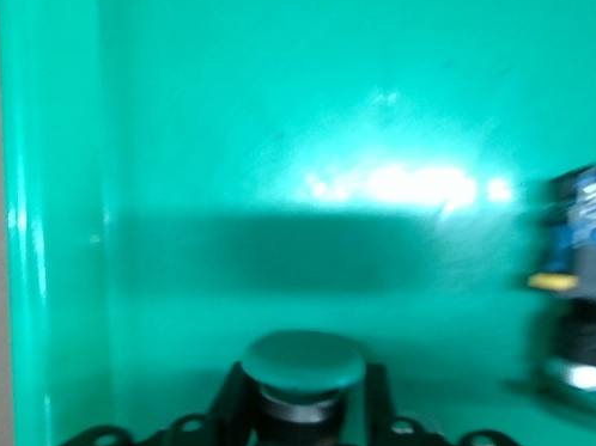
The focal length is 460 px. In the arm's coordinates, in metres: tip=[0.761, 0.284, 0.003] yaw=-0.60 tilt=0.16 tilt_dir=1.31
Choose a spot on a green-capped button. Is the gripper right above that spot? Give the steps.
Green-capped button: at (292, 361)
Where the gripper would land: (311, 391)
Gap right in the image ≈ -0.002 m
Gap up in the image ≈ 0.017 m
Image right, in the arm's axes = (cos(yaw), sin(yaw)) = (cos(-0.60), sin(-0.60)) = (0.825, -0.565)
Image up, in the arm's axes = (-sin(yaw), cos(yaw)) = (0.565, 0.825)
Move = gap right × image right + gap up × image up = -0.002 × (0.825, -0.565) + 0.017 × (0.565, 0.825) = (0.008, 0.015) m
New position = tip + move = (0.761, 0.284) + (0.008, 0.015) = (0.769, 0.299) m
Length of the move = √(0.008² + 0.015²) = 0.017 m
Lined up (within 0.02 m)? 0.017 < 0.02, so yes
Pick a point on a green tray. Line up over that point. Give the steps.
Green tray: at (273, 132)
Where the gripper would land: (311, 391)
Gap right in the image ≈ -0.013 m
Gap up in the image ≈ 0.093 m
Image right, in the arm's axes = (cos(yaw), sin(yaw)) = (cos(-0.60), sin(-0.60)) = (0.825, -0.565)
Image up, in the arm's axes = (-sin(yaw), cos(yaw)) = (0.565, 0.825)
Move = gap right × image right + gap up × image up = -0.013 × (0.825, -0.565) + 0.093 × (0.565, 0.825) = (0.042, 0.084) m
New position = tip + move = (0.761, 0.284) + (0.042, 0.084) = (0.803, 0.368) m
Length of the move = √(0.042² + 0.084²) = 0.094 m
Lined up to begin with (within 0.02 m)? 0.094 ≥ 0.02, so no
